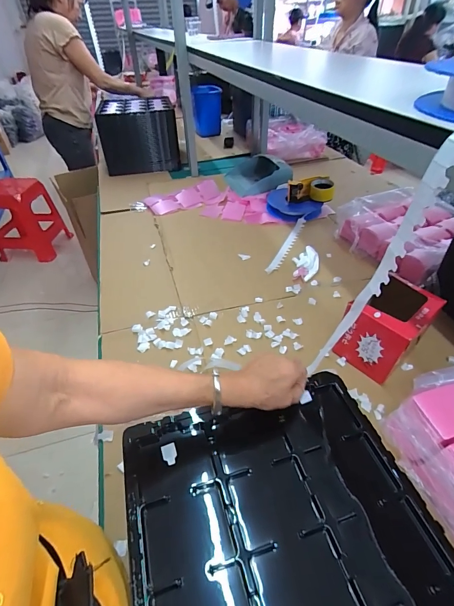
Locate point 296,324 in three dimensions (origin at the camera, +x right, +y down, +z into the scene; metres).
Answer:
(0.168, 0.053, 0.774)

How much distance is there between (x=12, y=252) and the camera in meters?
2.341

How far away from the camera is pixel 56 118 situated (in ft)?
5.669

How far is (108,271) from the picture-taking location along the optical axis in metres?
1.241

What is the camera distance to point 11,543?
0.180m

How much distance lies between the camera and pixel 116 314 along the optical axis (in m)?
1.278

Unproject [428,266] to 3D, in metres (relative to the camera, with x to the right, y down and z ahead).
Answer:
(0.517, -0.094, 0.824)

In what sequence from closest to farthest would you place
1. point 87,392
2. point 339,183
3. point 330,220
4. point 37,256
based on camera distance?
1. point 87,392
2. point 330,220
3. point 339,183
4. point 37,256

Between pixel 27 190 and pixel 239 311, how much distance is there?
2068 mm

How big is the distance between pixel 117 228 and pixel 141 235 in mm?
107

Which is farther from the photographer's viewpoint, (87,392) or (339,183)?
(339,183)

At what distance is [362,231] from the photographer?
98.9 cm

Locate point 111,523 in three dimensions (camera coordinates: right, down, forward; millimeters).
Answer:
(-172, 327, 476)

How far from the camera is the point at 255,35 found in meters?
1.304

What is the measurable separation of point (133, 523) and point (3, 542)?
228 millimetres

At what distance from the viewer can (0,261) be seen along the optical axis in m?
2.346

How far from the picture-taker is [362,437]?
443 millimetres

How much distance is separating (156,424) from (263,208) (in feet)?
3.107

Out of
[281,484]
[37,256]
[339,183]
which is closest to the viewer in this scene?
[281,484]

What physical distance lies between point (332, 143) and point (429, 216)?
112.1cm

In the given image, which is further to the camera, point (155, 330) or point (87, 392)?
point (155, 330)

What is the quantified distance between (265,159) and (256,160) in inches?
1.59

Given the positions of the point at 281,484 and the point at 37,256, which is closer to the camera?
the point at 281,484
